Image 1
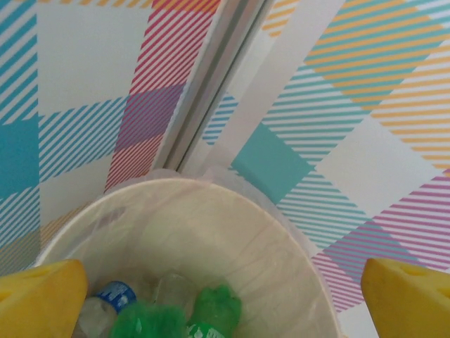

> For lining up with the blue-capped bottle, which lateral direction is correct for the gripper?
left
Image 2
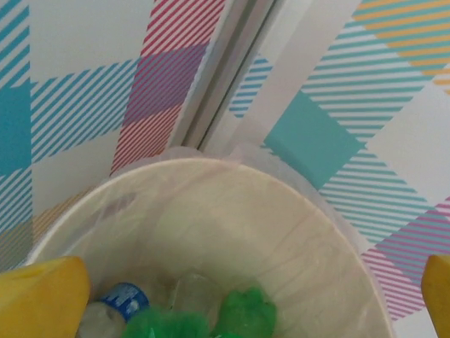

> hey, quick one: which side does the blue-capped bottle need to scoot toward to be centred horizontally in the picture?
right
